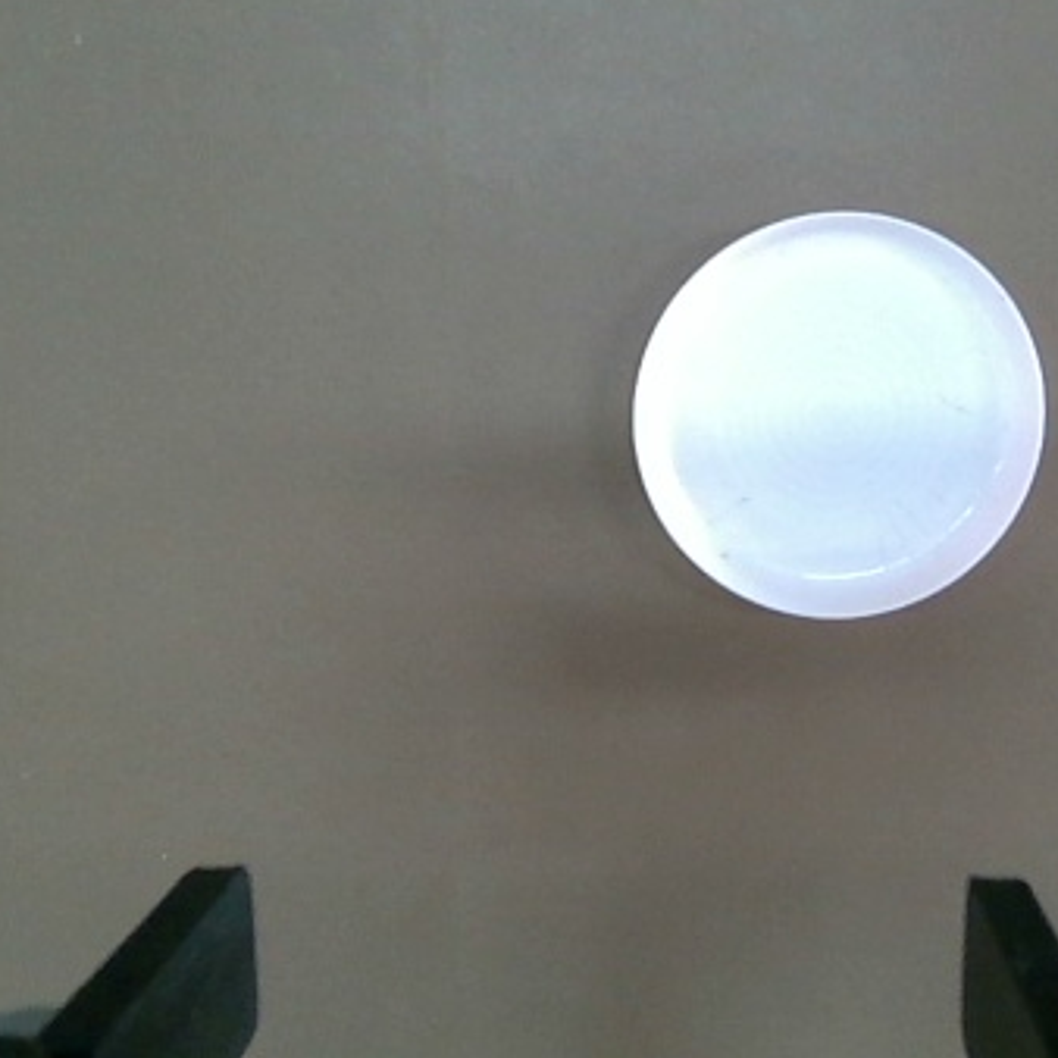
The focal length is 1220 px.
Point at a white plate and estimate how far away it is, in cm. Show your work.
Pixel: (840, 395)
Endpoints: (694, 560), (984, 270)
Apparent span = √((984 − 694)² + (560 − 270)²) = 410 px
True span ≈ 18.4 cm
Depth = focal length × true span ÷ apparent span = 1220 × 18.4 ÷ 410 = 54.8 cm
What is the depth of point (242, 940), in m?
0.149
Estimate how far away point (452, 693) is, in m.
0.583
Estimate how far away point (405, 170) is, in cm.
53.9
